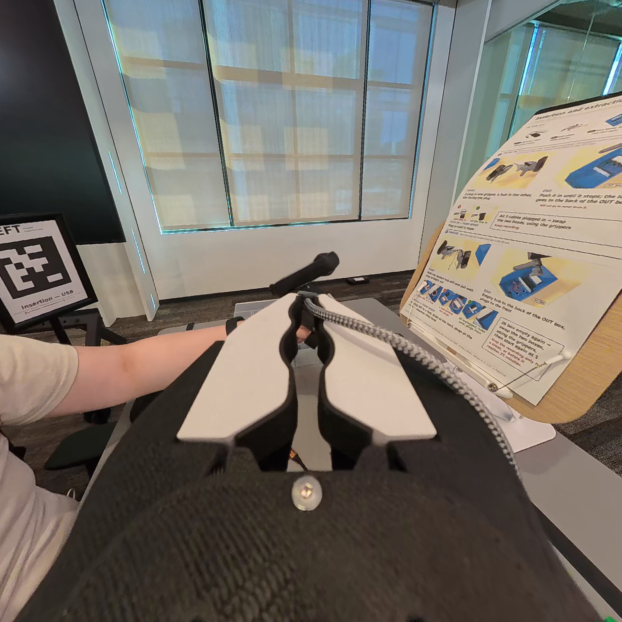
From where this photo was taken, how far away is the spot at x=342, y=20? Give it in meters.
2.453 meters

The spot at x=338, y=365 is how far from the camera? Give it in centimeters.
8.5 centimeters

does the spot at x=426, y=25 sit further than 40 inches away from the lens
yes

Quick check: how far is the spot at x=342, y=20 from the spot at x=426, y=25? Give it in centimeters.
92.9 centimeters

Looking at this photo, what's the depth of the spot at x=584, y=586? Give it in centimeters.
28.0 centimeters

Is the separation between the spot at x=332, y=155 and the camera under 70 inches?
no

